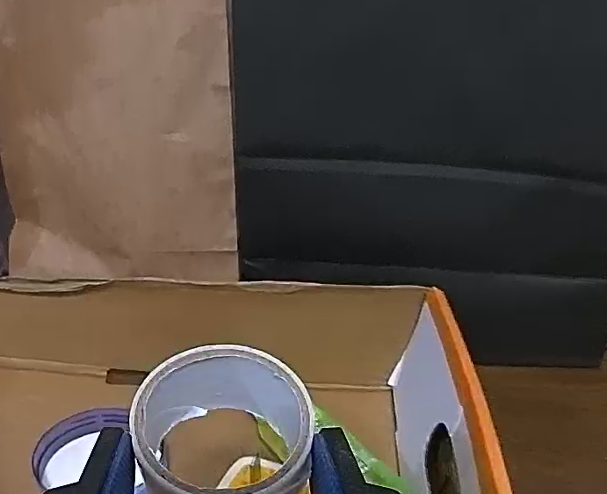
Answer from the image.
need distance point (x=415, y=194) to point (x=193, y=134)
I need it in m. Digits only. 0.149
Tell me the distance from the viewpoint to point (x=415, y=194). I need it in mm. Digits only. 308
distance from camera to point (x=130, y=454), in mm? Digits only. 108
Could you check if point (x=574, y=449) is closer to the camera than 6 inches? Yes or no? no
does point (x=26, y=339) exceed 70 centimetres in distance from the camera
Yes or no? no
